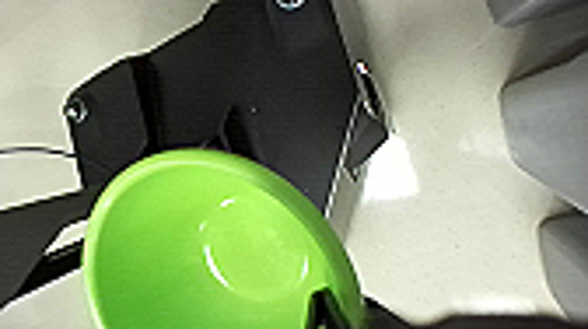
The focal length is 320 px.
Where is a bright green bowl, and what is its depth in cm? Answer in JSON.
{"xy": [218, 250], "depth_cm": 17.7}
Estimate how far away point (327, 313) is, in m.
0.122
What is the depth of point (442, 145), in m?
0.730
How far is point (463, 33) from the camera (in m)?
0.682
